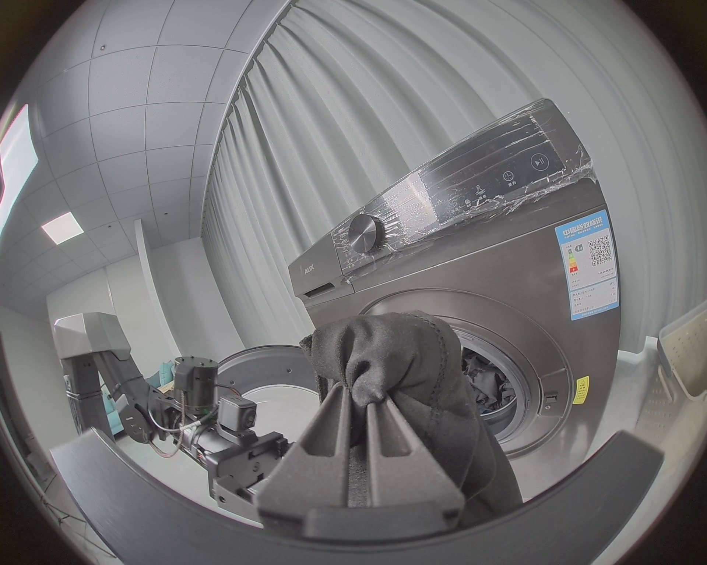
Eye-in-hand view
the surface at x=426, y=212 compared to the surface at x=370, y=114, nearer: The surface at x=426, y=212
true distance the surface at x=370, y=114 to the surface at x=235, y=377: 110.6 centimeters
viewer distance to the surface at x=232, y=290: 276.3 centimeters
depth to the surface at x=235, y=377: 34.1 centimeters
line length the surface at x=426, y=212 to the surface at x=269, y=296: 185.9 centimeters
the surface at x=295, y=244 depth value: 123.2 centimeters
the surface at x=232, y=290 to the surface at x=481, y=316 dist: 331.8 centimeters
